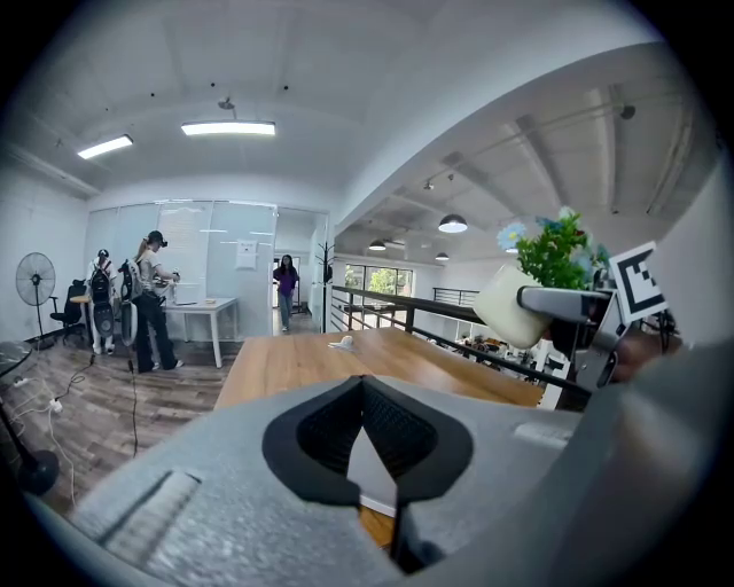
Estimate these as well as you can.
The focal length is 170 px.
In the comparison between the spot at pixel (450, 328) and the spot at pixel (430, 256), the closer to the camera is the spot at pixel (430, 256).
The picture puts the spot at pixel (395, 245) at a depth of 19 ft.
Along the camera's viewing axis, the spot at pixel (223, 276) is 8 ft out.
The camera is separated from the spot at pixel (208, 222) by 7 ft.
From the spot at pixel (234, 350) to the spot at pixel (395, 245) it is 18 ft.
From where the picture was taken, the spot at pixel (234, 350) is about 7 ft away.
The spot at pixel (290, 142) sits 8 ft from the camera.
